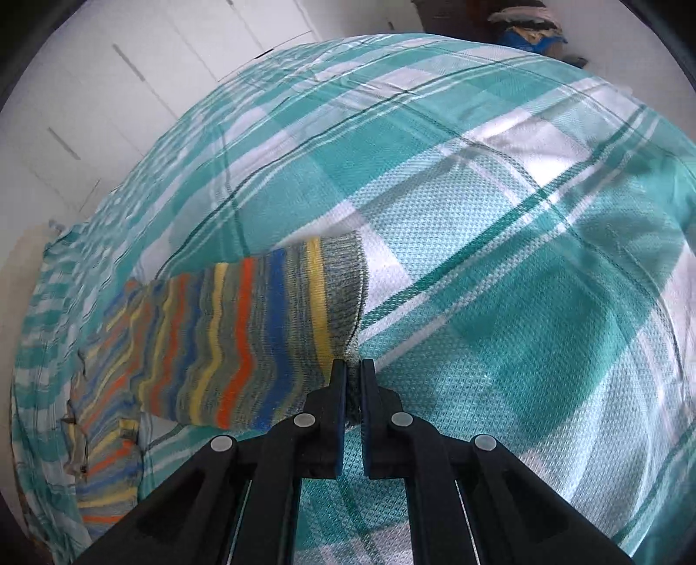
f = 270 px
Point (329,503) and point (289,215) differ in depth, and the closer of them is point (329,503).
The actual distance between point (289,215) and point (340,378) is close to 5.0 inches.
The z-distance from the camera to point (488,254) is 4.8 inches.
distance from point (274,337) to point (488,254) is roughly 4.8 inches
